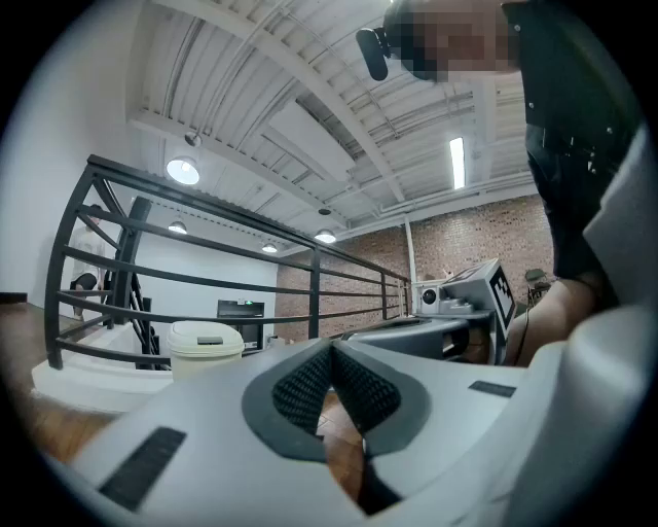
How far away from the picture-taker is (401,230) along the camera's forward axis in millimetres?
4139

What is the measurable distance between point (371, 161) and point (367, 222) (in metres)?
2.090

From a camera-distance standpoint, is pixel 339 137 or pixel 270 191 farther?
pixel 270 191

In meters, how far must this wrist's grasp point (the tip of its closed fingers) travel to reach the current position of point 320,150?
2.881

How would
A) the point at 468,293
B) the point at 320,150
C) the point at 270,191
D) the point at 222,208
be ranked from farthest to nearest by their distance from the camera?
the point at 270,191, the point at 320,150, the point at 222,208, the point at 468,293

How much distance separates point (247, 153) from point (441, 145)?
3.811 metres

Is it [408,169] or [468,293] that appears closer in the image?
[468,293]

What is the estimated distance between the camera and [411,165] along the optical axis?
2.744 meters

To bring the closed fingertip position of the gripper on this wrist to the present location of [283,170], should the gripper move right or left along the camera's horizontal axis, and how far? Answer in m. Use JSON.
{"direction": "left", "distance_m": 1.037}

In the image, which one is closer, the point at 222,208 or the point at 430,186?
the point at 222,208

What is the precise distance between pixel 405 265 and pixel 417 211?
1.484 metres

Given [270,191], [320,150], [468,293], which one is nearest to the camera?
[468,293]

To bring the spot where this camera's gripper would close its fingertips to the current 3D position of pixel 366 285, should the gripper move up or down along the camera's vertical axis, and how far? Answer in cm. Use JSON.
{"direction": "down", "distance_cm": 62.3}

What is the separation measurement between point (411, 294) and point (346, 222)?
2901 millimetres

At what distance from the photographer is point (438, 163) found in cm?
255.1

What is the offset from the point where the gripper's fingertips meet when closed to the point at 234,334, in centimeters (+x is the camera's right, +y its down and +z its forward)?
(-30.6, 17.4, 31.3)

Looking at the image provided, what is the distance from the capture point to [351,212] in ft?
14.861

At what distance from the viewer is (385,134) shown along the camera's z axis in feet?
7.203

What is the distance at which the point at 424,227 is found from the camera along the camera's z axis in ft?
12.109

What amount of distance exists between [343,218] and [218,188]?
12.203ft

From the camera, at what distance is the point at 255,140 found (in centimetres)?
229.9

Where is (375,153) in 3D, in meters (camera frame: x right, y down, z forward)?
(0.816, -1.905, 2.347)

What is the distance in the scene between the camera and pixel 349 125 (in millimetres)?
1851

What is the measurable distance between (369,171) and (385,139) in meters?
0.779

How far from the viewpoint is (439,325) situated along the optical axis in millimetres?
101

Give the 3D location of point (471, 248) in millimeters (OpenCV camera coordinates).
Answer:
(3324, -320, 2885)

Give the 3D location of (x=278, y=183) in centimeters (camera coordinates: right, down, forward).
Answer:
(-116.1, -178.5, 321.8)
